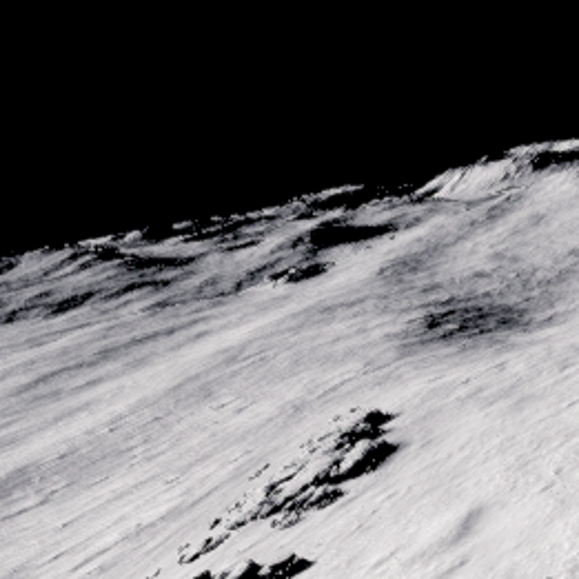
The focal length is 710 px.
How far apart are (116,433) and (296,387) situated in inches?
539

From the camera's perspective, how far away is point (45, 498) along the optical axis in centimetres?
3892

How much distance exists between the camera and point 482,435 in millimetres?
15341

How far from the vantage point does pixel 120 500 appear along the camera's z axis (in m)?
33.3

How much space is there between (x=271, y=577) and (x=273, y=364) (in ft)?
123

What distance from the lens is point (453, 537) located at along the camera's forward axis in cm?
998

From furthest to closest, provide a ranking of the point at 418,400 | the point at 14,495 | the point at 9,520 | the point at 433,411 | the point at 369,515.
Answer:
the point at 14,495
the point at 9,520
the point at 418,400
the point at 433,411
the point at 369,515

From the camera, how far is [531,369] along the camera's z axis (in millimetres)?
21984

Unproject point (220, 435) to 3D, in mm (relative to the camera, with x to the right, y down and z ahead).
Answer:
(-3133, 7574, 36996)

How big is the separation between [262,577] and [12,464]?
41539 millimetres

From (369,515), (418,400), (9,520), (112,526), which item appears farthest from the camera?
(9,520)

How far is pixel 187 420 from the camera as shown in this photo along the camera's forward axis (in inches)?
1718

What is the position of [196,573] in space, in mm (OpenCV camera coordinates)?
(-2012, 6637, 16823)

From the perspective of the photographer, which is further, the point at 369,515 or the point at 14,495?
the point at 14,495

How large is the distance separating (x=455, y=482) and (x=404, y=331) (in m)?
36.7

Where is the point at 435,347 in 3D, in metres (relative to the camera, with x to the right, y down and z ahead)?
(8.47, 3.43, 39.63)

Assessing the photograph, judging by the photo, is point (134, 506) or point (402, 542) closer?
point (402, 542)

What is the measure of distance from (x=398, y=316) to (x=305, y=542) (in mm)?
46961

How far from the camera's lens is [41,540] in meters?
32.2

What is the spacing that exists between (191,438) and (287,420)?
24.9 feet

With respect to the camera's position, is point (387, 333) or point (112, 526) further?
point (387, 333)

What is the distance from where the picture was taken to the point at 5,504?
40529 millimetres

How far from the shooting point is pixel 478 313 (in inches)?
2114
